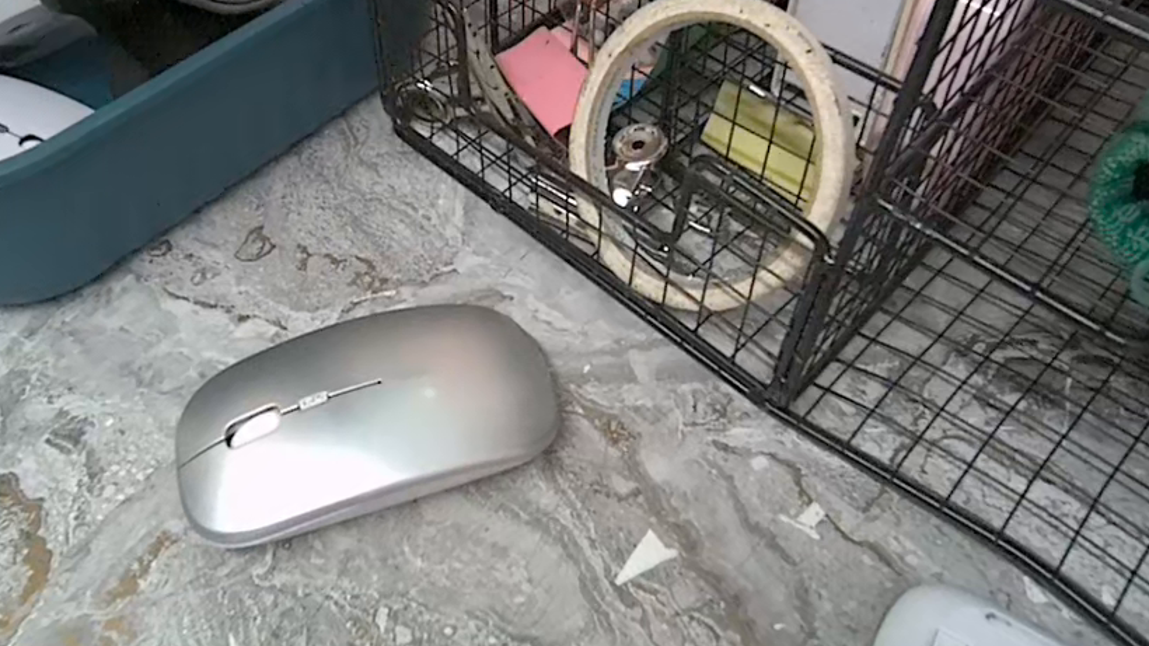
The dark teal storage box at (23,216) is the target; the vertical direction the silver mouse needs to travel in the image is up.
The photo shows the dark teal storage box at (23,216), relative to the silver mouse, on the left.
